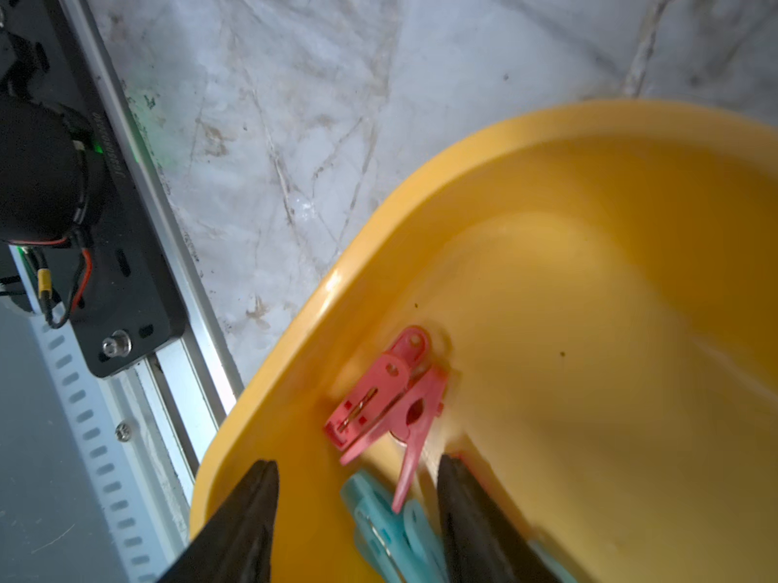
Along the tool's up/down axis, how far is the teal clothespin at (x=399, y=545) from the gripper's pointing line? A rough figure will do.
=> 2 in down.
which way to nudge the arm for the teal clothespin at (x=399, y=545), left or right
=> For the teal clothespin at (x=399, y=545), it's right.
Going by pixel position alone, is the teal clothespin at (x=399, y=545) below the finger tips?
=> Yes.
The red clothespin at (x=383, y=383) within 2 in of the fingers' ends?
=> yes
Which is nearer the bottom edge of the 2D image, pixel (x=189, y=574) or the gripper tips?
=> Pixel (x=189, y=574) is closer to the bottom edge than the gripper tips.
